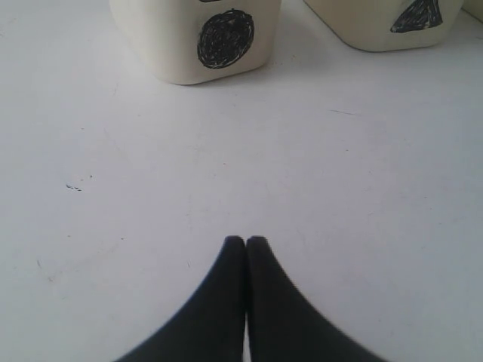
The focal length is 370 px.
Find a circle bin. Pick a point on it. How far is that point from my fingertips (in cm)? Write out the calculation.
Where the fingertips would meet: pixel (245, 263), depth ≈ 12.0 cm
Circle bin: pixel (197, 38), depth ≈ 36.8 cm
Forward = object depth - fingertip depth = 36.8 - 12.0 = 24.8 cm
Right of the fingertips ≈ -4.4 cm
Down from the fingertips ≈ -15.6 cm
Straight-line distance = √(forward² + right² + down²) = √(24.8² + (-4.4)² + (-15.6)²) = 29.6 cm
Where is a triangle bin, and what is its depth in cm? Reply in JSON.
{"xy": [392, 23], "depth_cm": 45.9}
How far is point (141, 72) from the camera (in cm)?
43.6
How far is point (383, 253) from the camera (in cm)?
27.0
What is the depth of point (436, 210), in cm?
30.3
